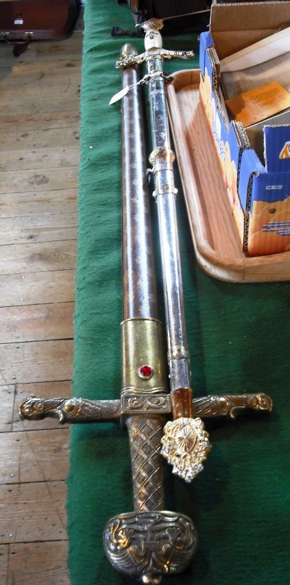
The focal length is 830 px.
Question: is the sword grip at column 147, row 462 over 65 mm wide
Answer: Nope

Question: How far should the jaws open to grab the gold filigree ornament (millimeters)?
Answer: 45 mm

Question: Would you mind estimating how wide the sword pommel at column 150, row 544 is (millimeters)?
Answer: 79 mm

